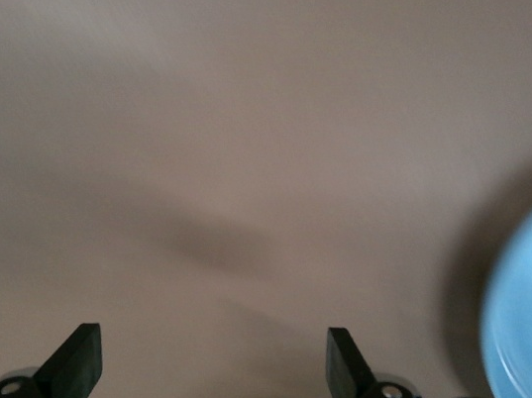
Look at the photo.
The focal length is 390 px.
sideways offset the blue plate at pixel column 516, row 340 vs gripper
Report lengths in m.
My estimate is 0.171m right.
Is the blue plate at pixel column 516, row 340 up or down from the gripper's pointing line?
Move the gripper down.
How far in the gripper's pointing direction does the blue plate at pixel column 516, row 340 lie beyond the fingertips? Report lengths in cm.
About 5.5cm along the axis.
